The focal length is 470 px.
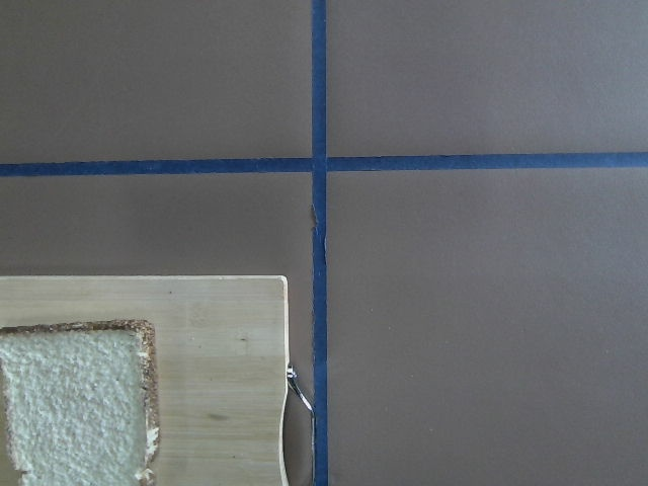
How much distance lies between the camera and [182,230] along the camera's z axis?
342 mm

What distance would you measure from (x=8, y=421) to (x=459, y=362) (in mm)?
327

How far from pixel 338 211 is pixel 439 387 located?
147 mm

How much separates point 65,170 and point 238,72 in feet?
0.483

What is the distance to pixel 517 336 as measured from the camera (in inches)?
13.13

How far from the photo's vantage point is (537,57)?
32.5 cm

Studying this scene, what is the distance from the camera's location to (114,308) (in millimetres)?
333

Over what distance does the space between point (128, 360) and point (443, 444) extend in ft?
0.767

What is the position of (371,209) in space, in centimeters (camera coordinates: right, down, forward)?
(3.3, -2.3, 33.5)

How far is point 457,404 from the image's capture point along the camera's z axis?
338 mm

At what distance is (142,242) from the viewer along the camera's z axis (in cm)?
34.4

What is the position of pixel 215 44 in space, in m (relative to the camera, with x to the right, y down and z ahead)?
(-0.079, -0.142, 0.336)

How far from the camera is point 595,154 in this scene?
0.325 metres

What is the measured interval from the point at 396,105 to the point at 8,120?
28.6 cm

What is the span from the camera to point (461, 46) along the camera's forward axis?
0.327 metres

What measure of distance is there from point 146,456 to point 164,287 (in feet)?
0.403

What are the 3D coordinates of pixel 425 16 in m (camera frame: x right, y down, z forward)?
(0.070, -0.157, 0.327)

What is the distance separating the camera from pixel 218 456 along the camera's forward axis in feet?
1.095
